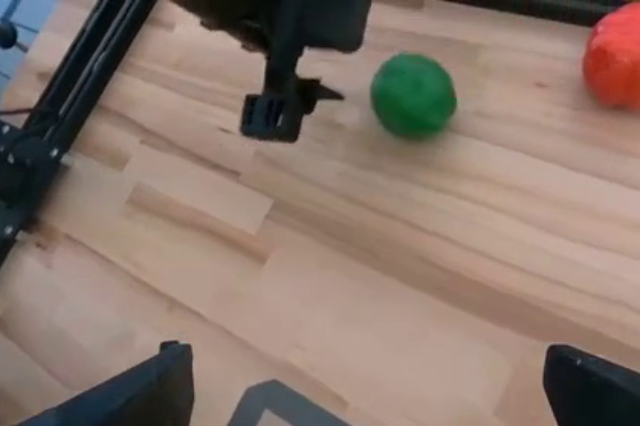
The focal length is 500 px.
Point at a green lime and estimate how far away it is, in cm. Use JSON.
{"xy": [414, 96], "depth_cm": 41.4}
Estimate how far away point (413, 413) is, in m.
0.397
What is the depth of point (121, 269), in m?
0.538
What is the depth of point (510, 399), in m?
0.376
